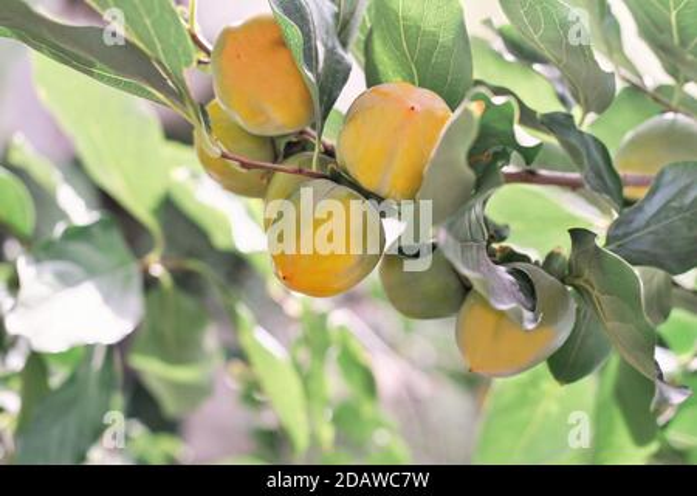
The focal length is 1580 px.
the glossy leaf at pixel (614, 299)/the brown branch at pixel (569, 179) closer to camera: glossy leaf
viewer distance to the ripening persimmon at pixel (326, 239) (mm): 791
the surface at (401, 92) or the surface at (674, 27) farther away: surface at (674, 27)
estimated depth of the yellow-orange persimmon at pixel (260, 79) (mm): 811
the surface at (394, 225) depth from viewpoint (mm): 797
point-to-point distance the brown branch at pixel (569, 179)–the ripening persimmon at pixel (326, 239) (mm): 198
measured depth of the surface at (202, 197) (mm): 1265
